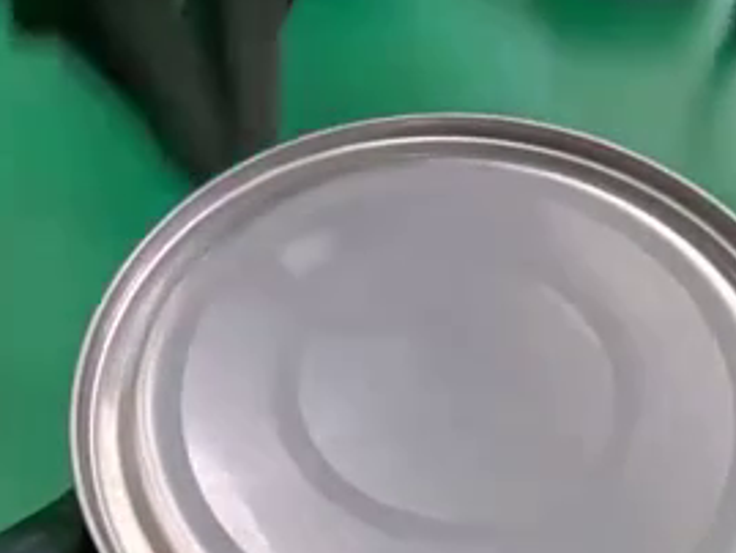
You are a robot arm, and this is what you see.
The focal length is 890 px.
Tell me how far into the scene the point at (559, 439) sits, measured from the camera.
8.6 cm, roughly.
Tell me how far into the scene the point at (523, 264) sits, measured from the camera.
9.8 cm, roughly.
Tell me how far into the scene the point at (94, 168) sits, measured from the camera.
31.0 cm, roughly.
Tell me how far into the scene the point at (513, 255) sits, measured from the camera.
9.9 cm, roughly.
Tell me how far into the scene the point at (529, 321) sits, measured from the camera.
9.4 cm, roughly.
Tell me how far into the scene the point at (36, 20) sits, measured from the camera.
18.7 cm, roughly.
